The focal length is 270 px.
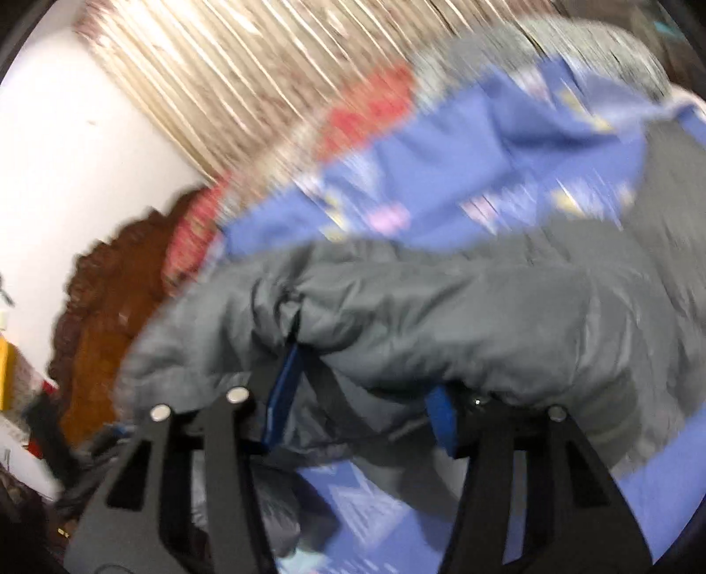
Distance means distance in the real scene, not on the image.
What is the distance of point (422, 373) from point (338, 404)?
0.157 feet

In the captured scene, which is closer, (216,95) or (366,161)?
(366,161)

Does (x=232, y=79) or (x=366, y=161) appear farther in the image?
(x=232, y=79)

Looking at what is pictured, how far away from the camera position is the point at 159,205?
1124 millimetres

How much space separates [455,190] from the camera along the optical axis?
0.409 m

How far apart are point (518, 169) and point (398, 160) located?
22.0 centimetres

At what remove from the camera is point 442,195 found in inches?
16.70

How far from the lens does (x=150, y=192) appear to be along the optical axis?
1085 mm

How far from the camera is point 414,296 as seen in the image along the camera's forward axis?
93 millimetres

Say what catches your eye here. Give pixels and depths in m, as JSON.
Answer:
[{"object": "curtain", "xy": [247, 80], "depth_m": 0.968}, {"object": "bedsheet", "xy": [441, 177], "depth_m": 0.422}]

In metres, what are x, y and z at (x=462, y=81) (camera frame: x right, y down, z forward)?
(0.193, -0.361, 0.372)

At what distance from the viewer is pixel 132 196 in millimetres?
988

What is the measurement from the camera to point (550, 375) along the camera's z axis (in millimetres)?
67

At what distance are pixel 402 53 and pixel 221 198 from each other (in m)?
0.951

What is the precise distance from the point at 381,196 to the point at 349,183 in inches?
3.23

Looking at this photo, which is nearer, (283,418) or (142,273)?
(283,418)

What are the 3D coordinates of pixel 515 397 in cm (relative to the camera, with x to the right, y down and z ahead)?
(5.3, 4.0, 7.3)

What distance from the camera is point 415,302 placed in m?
0.093
